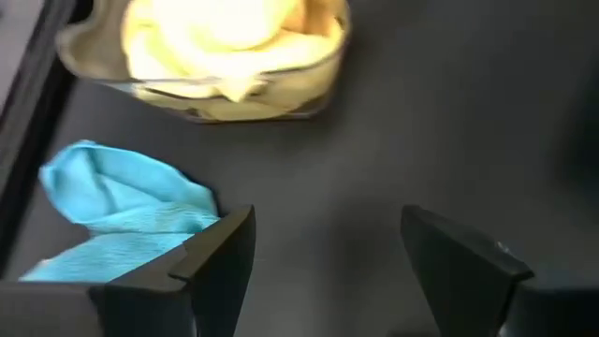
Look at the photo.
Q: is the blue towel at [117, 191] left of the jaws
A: Yes
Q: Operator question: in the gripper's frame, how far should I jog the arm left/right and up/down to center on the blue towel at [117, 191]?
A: 6.4 inches to the left, then 1.7 inches down
